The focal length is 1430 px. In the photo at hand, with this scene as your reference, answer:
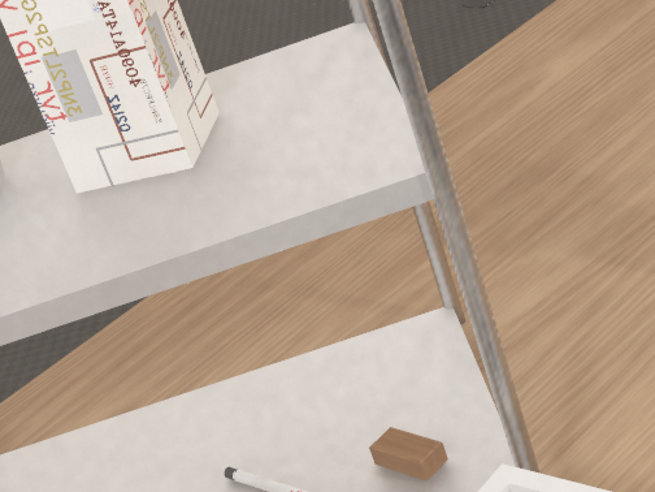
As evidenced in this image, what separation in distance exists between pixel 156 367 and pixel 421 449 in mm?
314

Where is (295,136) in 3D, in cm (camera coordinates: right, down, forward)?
(-1.8, -6.2, 81.1)

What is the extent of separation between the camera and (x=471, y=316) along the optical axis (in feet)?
2.488

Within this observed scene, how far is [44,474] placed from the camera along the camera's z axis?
101.4 cm

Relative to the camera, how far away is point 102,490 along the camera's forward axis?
38.41 inches

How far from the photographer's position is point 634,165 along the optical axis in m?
1.175

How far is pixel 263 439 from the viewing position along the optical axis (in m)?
0.970

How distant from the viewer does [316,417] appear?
0.974 metres

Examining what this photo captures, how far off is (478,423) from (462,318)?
14.6cm

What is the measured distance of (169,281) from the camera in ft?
2.395

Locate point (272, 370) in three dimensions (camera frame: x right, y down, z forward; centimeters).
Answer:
(-4.0, 9.0, 104.3)

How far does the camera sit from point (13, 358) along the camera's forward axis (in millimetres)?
2767
